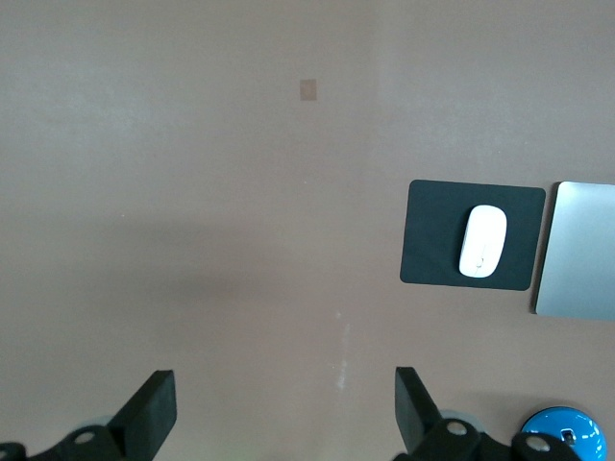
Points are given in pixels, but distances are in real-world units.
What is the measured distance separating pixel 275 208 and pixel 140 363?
1.157 ft

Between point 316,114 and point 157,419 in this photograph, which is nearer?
point 157,419

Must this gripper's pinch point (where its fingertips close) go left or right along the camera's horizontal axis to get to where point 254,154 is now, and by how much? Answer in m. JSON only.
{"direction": "left", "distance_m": 0.075}

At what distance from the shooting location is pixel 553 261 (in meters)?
0.580

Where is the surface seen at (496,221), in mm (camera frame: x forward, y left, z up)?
(557, -279, 20)

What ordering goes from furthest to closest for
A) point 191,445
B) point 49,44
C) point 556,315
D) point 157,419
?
point 191,445 → point 556,315 → point 49,44 → point 157,419

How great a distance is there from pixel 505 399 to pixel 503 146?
0.417 metres

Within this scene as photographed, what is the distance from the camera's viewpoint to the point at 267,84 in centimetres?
54.7

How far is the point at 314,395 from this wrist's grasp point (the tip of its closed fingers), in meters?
0.511

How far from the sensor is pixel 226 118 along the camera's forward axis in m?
0.557

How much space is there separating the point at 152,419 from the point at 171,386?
0.73 inches

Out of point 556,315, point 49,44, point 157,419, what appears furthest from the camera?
point 556,315

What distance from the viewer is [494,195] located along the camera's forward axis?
567mm

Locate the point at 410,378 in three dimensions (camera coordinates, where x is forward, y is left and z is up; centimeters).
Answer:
(13.6, -3.7, -5.3)

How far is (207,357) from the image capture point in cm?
62.3

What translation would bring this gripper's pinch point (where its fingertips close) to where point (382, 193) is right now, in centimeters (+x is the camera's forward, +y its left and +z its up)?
(40.6, -12.1, 12.5)

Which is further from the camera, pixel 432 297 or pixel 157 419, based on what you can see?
pixel 432 297

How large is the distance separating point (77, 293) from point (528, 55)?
789mm

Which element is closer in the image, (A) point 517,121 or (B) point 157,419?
(B) point 157,419

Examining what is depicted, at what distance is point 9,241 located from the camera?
23.54 inches

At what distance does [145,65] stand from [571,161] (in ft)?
2.137

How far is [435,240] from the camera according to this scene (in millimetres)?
581

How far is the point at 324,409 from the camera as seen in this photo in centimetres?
63.4

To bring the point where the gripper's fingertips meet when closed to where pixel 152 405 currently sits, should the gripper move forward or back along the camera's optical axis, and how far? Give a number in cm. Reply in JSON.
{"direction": "back", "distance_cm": 3.5}

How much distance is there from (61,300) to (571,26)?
2.904 feet

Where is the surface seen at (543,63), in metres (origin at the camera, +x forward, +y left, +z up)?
(0.532, -0.336, 0.247)

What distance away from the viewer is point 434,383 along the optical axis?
62.1 cm
